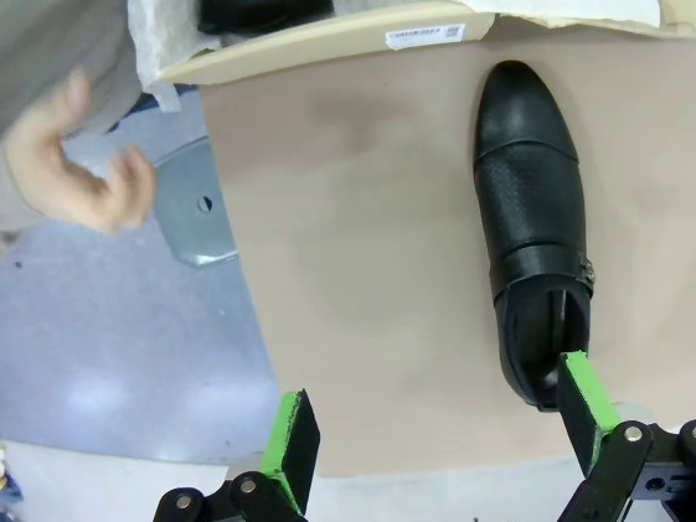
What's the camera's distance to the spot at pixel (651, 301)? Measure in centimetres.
About 35.9 cm from the camera.
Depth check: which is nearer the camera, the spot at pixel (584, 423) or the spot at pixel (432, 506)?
The spot at pixel (584, 423), I think.
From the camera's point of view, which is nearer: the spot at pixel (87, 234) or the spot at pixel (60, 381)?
I'd say the spot at pixel (87, 234).
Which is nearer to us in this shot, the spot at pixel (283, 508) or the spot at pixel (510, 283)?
I'd say the spot at pixel (283, 508).
